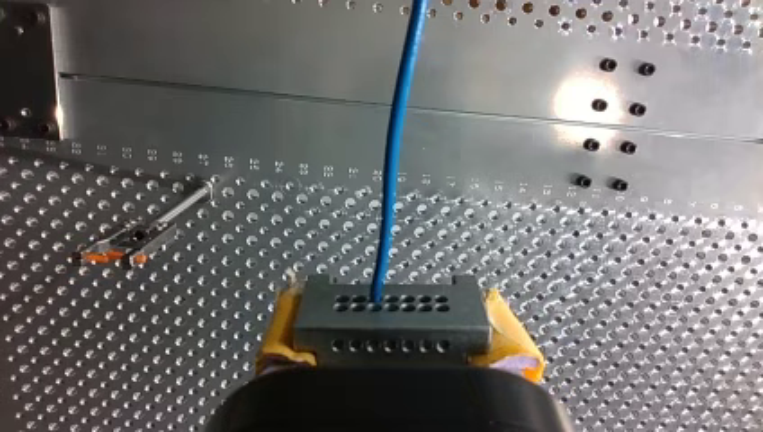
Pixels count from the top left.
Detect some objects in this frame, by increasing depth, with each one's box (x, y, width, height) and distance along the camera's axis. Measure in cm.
- black bolt: [25, 11, 22, 16], 39.8 cm
- black metal plate: [0, 2, 61, 138], 41.0 cm
- black bolt: [0, 117, 16, 14], 41.9 cm

